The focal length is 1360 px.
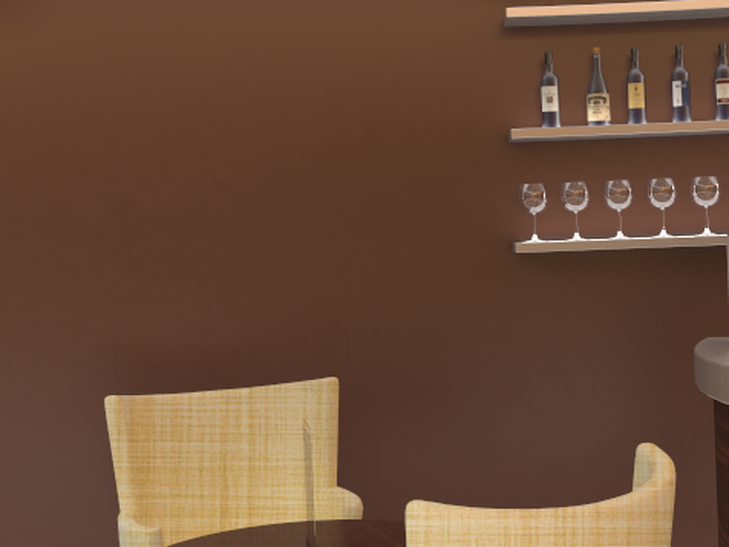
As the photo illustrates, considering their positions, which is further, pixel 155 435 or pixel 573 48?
pixel 573 48

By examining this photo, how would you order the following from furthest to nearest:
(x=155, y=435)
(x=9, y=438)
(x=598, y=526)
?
(x=9, y=438) > (x=155, y=435) > (x=598, y=526)

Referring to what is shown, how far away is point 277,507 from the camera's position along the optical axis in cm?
443

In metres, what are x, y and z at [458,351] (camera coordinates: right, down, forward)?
(0.37, 0.30, 5.25)

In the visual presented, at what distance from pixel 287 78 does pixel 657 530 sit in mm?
3031

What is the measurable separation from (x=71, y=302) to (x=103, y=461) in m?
0.60

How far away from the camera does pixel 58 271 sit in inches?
200

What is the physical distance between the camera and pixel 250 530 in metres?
3.77

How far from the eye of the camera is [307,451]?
343 cm

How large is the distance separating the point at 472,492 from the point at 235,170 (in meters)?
1.53

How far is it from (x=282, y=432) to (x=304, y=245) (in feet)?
3.22

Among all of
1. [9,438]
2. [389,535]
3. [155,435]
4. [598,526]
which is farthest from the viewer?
[9,438]

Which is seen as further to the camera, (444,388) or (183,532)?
(444,388)

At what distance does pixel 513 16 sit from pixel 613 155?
0.68 metres

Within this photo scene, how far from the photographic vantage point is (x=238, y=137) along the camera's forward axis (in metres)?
5.17

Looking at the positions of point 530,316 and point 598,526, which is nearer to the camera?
point 598,526

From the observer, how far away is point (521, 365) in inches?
206

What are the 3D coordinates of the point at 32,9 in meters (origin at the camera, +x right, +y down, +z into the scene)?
(-1.19, -0.96, 5.03)

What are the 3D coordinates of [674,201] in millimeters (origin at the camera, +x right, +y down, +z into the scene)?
(1161, -269, 5005)

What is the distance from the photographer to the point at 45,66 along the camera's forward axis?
16.6 feet

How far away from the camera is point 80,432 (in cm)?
511

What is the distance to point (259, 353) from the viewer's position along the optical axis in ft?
17.1

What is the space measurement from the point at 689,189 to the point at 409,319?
118 centimetres
